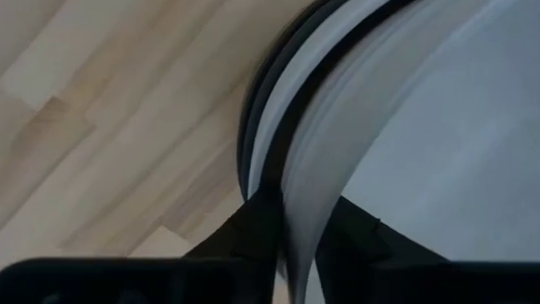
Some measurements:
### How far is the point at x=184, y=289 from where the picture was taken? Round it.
4 cm.

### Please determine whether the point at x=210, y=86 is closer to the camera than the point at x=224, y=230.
No.

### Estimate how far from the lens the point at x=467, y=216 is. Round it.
14 cm.

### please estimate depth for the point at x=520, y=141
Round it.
13 cm.

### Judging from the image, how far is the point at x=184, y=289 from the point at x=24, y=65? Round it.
18 cm.

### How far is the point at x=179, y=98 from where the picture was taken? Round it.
18 cm.

